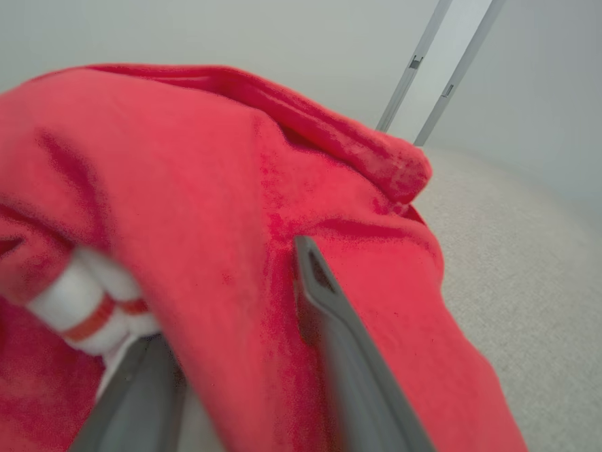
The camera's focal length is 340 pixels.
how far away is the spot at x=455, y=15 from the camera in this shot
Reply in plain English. Its depth is about 999 mm.
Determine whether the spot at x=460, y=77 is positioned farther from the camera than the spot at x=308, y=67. Yes.
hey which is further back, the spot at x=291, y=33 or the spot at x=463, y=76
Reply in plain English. The spot at x=463, y=76 lies farther out.
